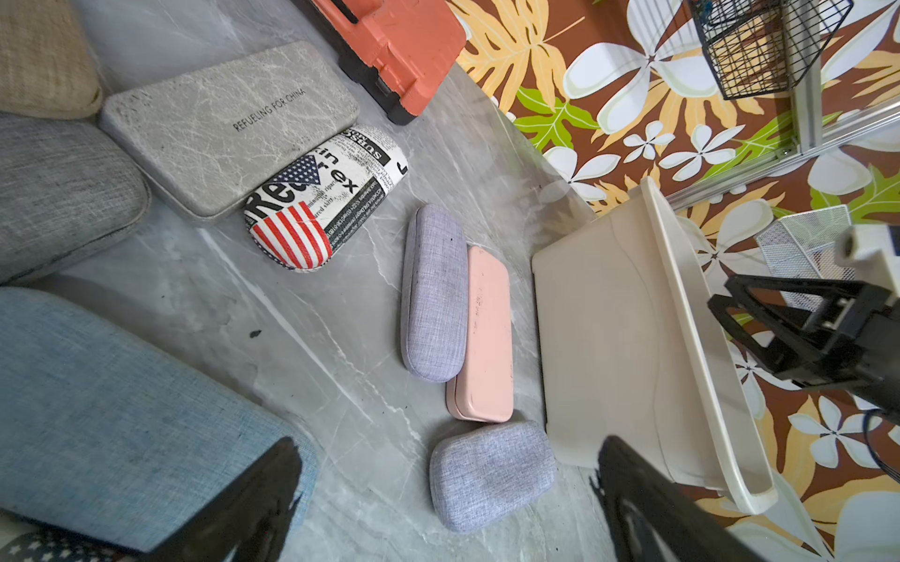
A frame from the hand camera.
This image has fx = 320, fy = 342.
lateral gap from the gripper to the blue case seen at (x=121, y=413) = 0.129 m to the left
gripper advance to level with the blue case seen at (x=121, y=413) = 0.026 m
